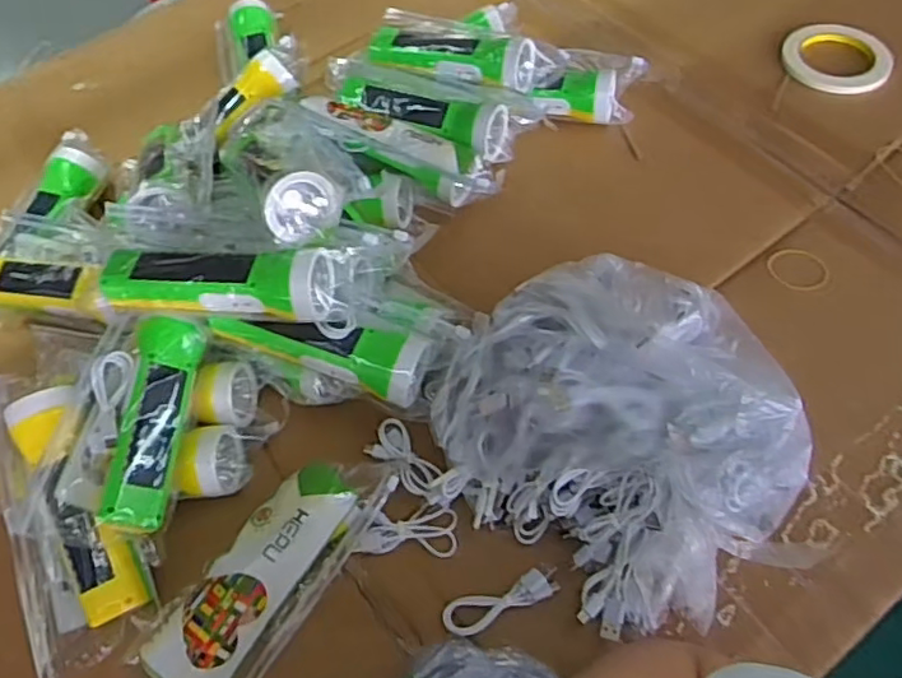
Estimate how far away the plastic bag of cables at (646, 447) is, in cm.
49.7
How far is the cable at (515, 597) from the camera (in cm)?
49.5
